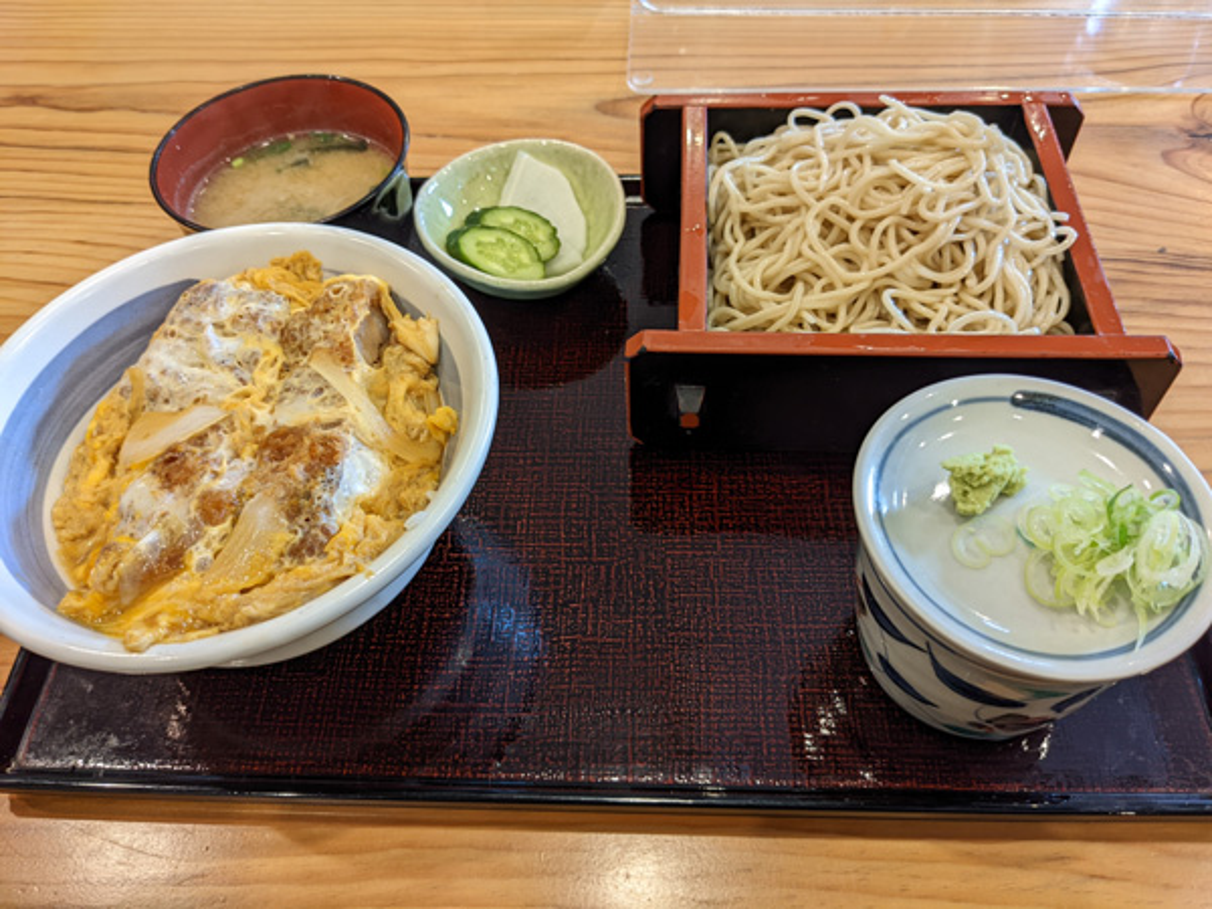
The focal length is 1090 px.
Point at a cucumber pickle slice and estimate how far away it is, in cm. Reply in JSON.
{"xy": [495, 251], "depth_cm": 46.6}
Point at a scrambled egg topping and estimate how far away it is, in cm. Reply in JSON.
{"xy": [251, 455], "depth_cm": 36.2}
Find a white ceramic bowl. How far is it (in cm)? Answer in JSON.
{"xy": [485, 192], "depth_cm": 50.2}
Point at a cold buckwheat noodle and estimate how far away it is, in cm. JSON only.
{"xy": [885, 227], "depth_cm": 46.0}
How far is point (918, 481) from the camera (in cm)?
34.4
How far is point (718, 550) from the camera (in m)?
0.404
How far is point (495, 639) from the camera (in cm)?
38.7
